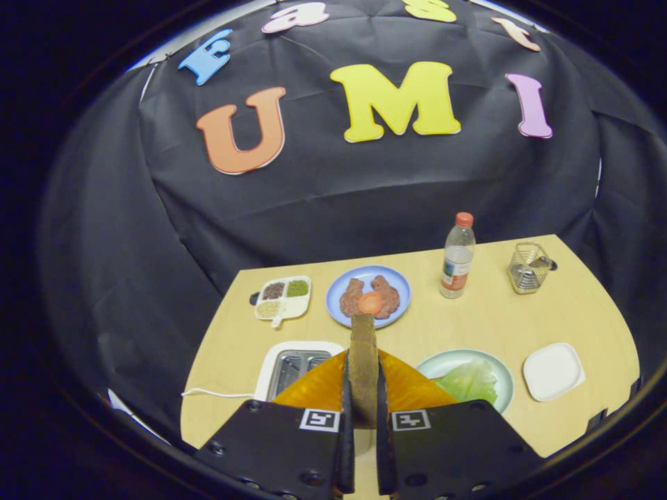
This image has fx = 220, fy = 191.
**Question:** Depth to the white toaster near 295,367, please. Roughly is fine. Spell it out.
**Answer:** ten inches

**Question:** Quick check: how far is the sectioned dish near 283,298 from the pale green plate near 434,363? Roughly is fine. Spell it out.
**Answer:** sixteen inches

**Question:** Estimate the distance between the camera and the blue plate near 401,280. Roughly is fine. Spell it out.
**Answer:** twenty-one inches

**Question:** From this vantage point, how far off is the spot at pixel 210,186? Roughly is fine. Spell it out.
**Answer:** twenty-seven inches

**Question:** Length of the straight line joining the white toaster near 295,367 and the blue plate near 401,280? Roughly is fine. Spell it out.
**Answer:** fourteen inches

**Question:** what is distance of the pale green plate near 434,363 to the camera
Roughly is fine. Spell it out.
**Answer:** thirteen inches

